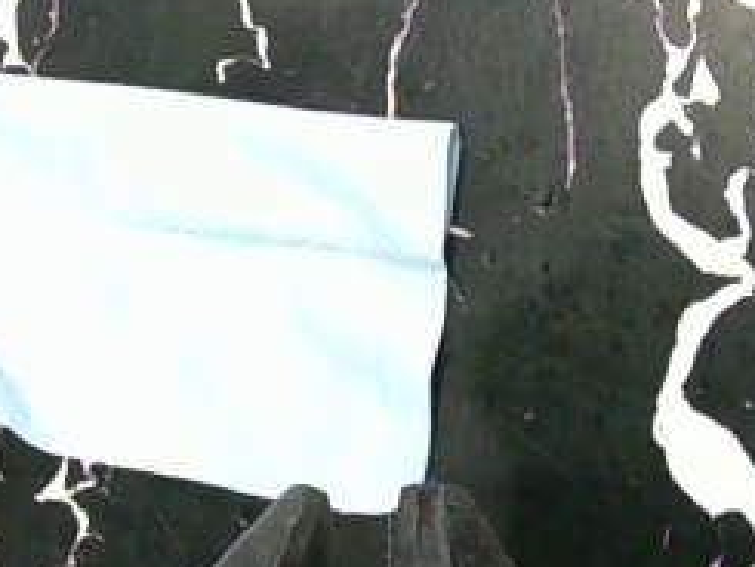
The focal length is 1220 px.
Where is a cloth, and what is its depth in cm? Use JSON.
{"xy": [161, 281], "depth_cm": 21.2}
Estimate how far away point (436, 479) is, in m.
0.201
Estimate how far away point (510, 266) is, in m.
0.191
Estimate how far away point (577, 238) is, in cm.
18.7
